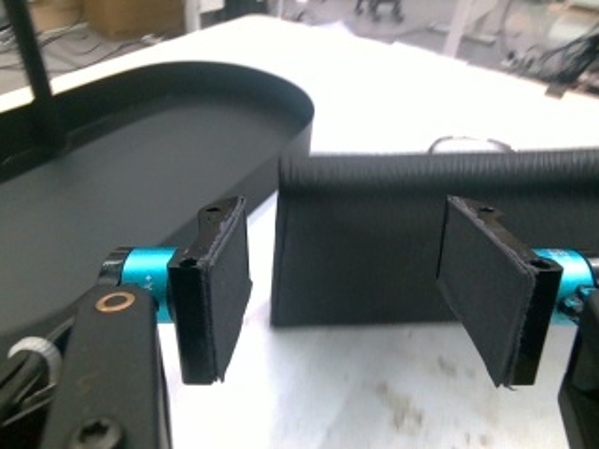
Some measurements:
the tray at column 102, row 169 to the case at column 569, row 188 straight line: 10.0 inches
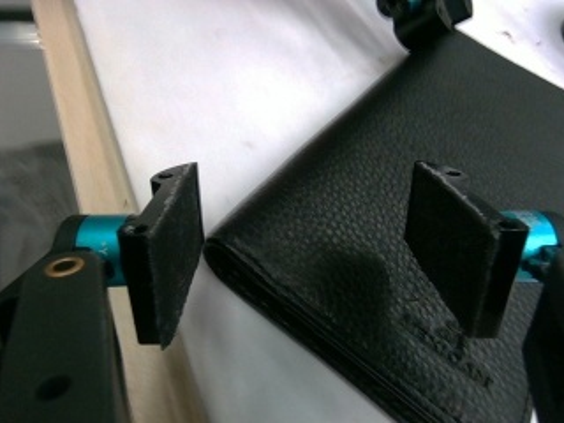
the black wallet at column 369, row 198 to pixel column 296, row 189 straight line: 1.0 inches
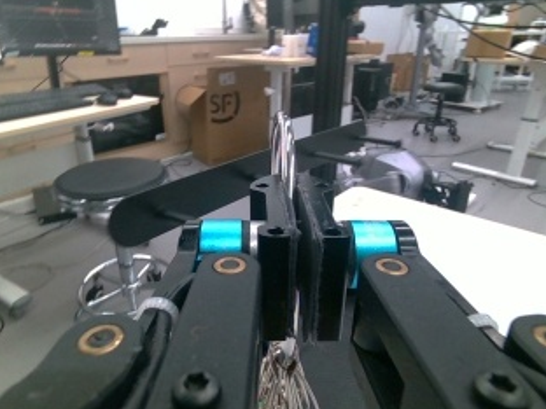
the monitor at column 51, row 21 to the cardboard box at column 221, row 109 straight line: 45.3 inches
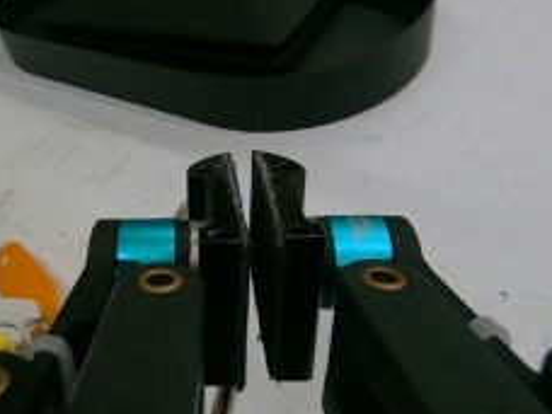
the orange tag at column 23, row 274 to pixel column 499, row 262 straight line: 6.8 inches
